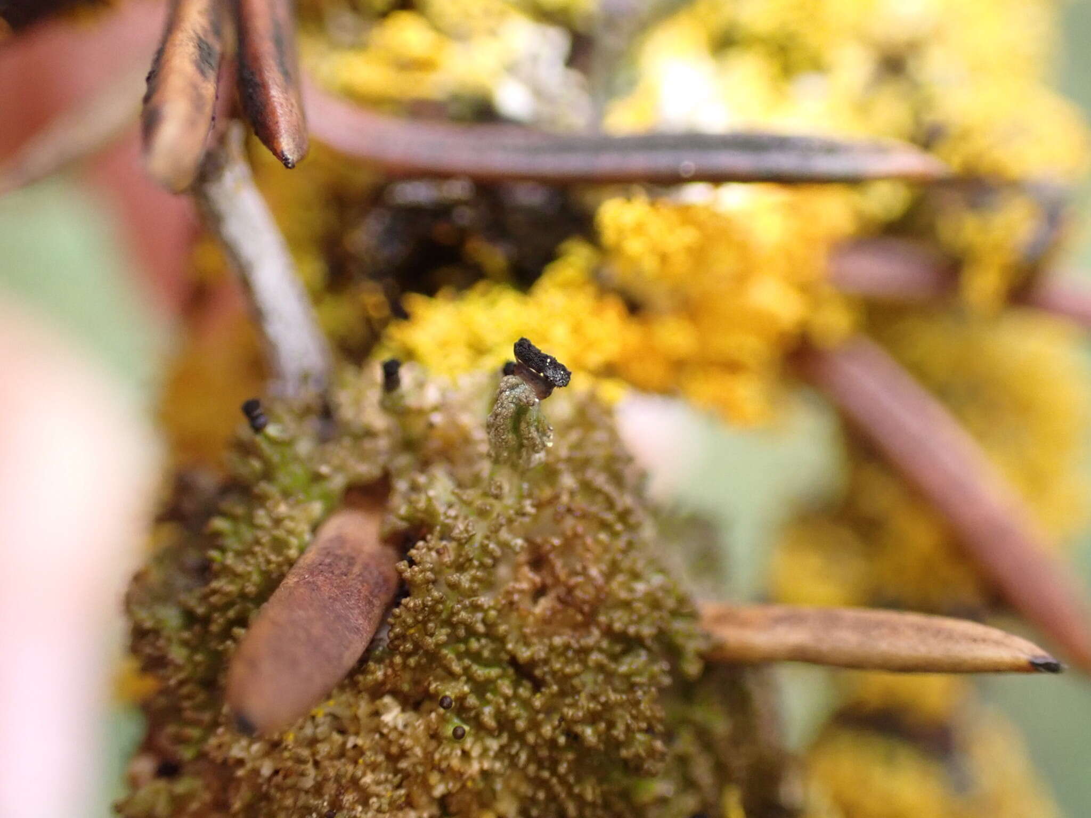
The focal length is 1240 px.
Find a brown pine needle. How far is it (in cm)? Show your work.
Pixel: (602, 153)
Endpoints: (314, 131), (943, 170)
Apparent span = √((943 − 314)² + (170 − 131)²) = 630 px
Real span ≈ 1.2 cm
Distance = focal length × real span / apparent span = 1240 × 1.2 / 630 = 2.4 cm
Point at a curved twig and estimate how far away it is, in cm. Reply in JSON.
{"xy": [262, 267], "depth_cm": 2.2}
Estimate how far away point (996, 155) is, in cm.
2.8
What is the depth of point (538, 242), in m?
0.025
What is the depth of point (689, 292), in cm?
2.5
